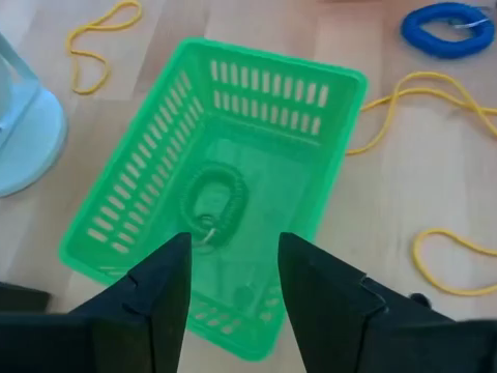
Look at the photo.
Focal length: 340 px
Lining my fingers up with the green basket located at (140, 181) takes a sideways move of 49 millimetres left.
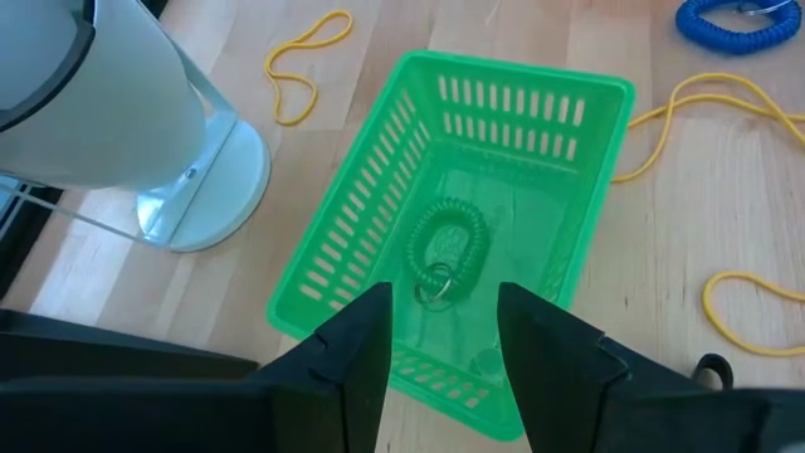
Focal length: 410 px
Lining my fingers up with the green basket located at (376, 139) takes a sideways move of 25 millimetres left.
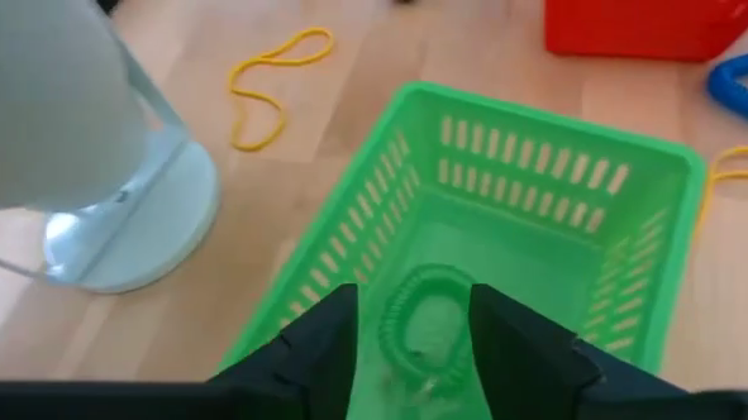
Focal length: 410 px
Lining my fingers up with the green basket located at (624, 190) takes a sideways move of 85 millimetres right.
